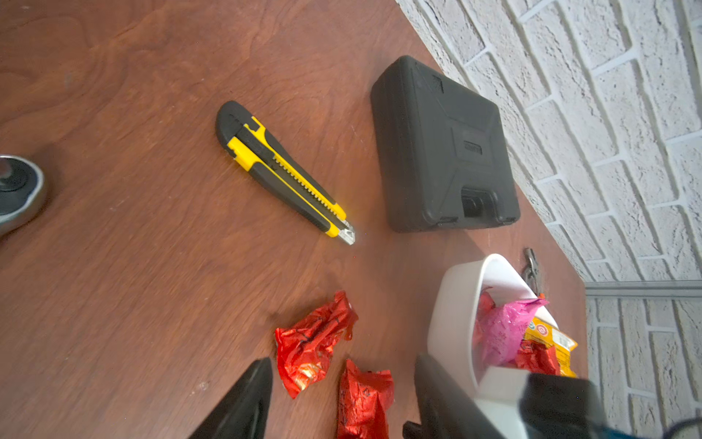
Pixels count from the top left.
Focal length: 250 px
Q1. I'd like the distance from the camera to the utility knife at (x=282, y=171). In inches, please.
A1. 8.9

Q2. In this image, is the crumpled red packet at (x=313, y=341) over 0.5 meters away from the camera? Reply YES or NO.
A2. NO

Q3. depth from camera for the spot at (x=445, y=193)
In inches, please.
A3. 10.9

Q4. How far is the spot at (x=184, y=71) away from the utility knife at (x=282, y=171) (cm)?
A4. 11.1

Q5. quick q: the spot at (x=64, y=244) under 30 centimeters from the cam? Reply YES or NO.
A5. YES

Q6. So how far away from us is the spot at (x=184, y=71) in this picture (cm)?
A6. 20.8

